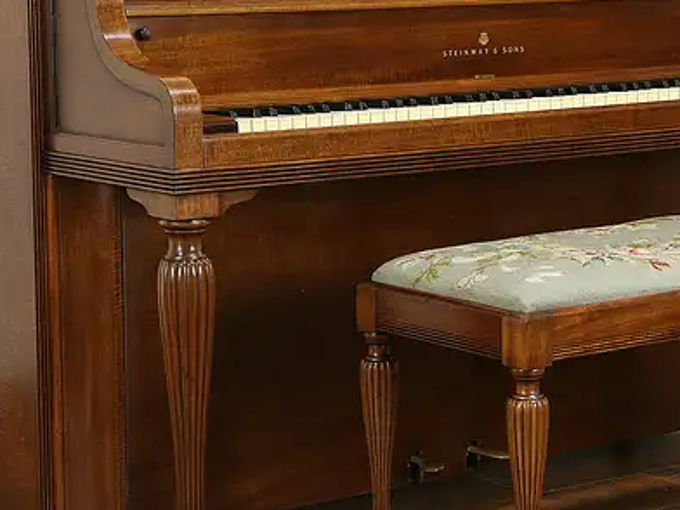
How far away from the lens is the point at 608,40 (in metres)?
3.77

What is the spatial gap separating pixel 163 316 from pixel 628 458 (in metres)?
1.32

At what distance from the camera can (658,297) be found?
10.1 feet

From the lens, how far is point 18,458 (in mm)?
3487

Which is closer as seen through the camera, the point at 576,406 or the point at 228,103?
the point at 228,103

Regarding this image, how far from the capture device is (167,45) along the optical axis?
3265mm

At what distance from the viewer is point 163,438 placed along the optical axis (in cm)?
349

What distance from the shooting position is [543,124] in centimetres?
345

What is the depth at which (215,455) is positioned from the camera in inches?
141

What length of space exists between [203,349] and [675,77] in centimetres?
117

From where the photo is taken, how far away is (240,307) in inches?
141

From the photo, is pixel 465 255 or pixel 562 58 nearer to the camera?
pixel 465 255

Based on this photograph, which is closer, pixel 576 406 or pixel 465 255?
pixel 465 255

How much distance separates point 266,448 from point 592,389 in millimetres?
751

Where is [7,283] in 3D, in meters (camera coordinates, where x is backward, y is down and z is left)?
(-3.45, 0.05, 0.55)

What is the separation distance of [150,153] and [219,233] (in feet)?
1.54

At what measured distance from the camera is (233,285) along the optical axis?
3.55m

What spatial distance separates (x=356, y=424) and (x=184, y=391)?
0.67 meters

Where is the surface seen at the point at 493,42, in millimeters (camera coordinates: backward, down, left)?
(-3623, -375, -271)

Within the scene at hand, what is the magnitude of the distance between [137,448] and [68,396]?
5.8 inches

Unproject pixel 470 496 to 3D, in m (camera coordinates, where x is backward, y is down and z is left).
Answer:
(-3.83, 0.45, -0.24)
